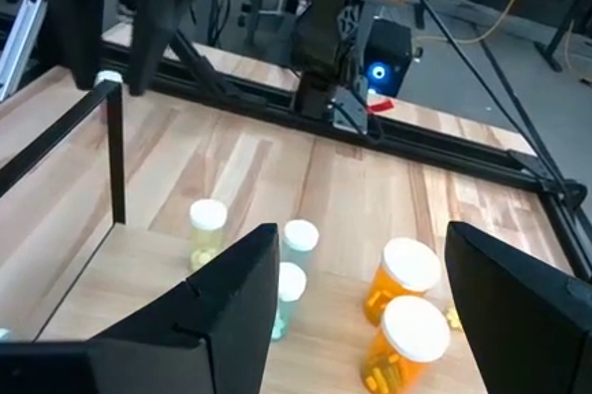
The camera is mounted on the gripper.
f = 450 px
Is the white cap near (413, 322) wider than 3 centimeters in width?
yes
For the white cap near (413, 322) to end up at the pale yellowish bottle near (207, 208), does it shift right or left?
left
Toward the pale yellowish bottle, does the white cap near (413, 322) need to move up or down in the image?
up
